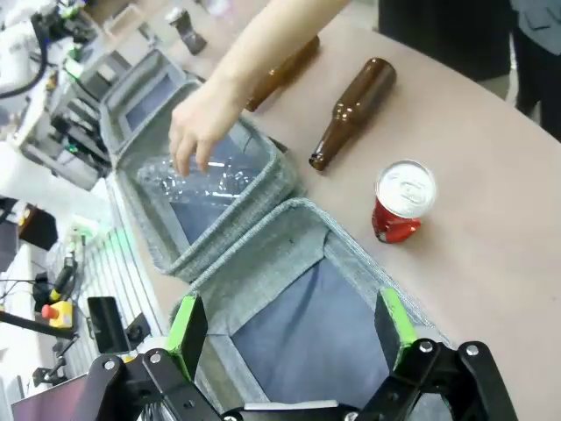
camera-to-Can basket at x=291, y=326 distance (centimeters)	36.2
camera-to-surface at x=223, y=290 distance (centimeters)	38.6
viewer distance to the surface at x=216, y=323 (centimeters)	39.1
